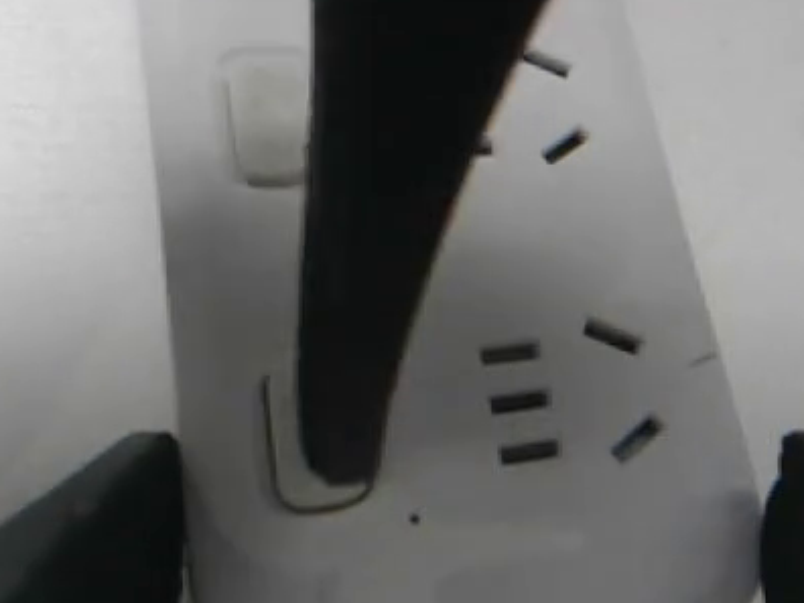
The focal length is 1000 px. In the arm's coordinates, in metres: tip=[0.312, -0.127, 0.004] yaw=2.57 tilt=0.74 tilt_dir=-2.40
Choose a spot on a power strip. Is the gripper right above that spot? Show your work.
Power strip: at (496, 551)
Spot straight below the gripper: (485, 548)
Gap right in the image: about -0.001 m
Gap up in the image: about -0.001 m
Image right, in the arm's axes = (cos(yaw), sin(yaw)) = (cos(2.57), sin(2.57)) = (-0.841, 0.541)
Image up, in the arm's axes = (-sin(yaw), cos(yaw)) = (-0.541, -0.841)
Move = gap right * image right + gap up * image up = -0.001 * (-0.841, 0.541) + (-0.001) * (-0.541, -0.841) = (0.001, 0.000) m
New position = tip + move = (0.312, -0.127) + (0.001, 0.000) = (0.313, -0.127) m
Length of the move = sqrt(0.001^2 + 0.000^2) = 0.001 m
Lined up (within 0.02 m)? 0.001 < 0.02, so yes
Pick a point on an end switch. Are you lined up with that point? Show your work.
End switch: at (283, 480)
Spot straight below the gripper: (485, 548)
Gap right in the image: about -0.025 m
Gap up in the image: about 0.007 m
Image right, in the arm's axes = (cos(yaw), sin(yaw)) = (cos(2.57), sin(2.57)) = (-0.841, 0.541)
Image up, in the arm's axes = (-sin(yaw), cos(yaw)) = (-0.541, -0.841)
Move = gap right * image right + gap up * image up = -0.025 * (-0.841, 0.541) + 0.007 * (-0.541, -0.841) = (0.017, -0.019) m
New position = tip + move = (0.312, -0.127) + (0.017, -0.019) = (0.329, -0.146) m
Length of the move = sqrt(0.017^2 + (-0.019)^2) = 0.025 m
Lined up (within 0.02 m)? 0.025 >= 0.02, so no
